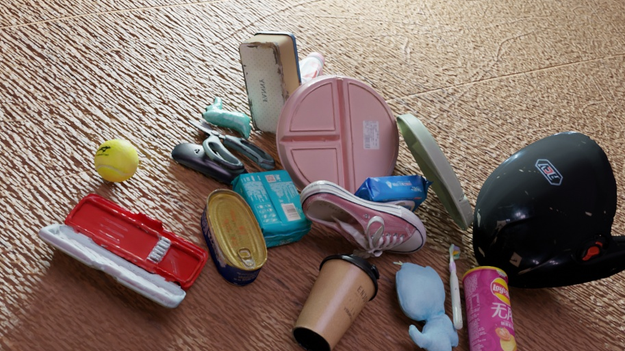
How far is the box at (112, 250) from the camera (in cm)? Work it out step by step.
Edges: (40, 229), (180, 304)
True size ≈ 21.5 cm
Size in the image = sqrt((180 - 40)^2 + (304 - 229)^2) = 159 px
Focal length ≈ 630 px
Depth = focal length * true size / size in the image = 630 * 21.5 / 159 = 85.2 cm
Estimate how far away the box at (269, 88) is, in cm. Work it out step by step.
Edges: (259, 31), (275, 131)
True size ≈ 17.6 cm
Size in the image = sqrt((275 - 259)^2 + (131 - 31)^2) = 101 px
Depth = focal length * true size / size in the image = 630 * 17.6 / 101 = 109.8 cm
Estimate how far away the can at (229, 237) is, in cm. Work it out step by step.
Edges: (213, 190), (252, 282)
True size ≈ 14.8 cm
Size in the image = sqrt((252 - 213)^2 + (282 - 190)^2) = 100 px
Depth = focal length * true size / size in the image = 630 * 14.8 / 100 = 93.2 cm
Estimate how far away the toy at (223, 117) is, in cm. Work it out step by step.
Edges: (207, 106), (250, 133)
True size ≈ 9.1 cm
Size in the image = sqrt((250 - 207)^2 + (133 - 106)^2) = 51 px
Depth = focal length * true size / size in the image = 630 * 9.1 / 51 = 112.4 cm
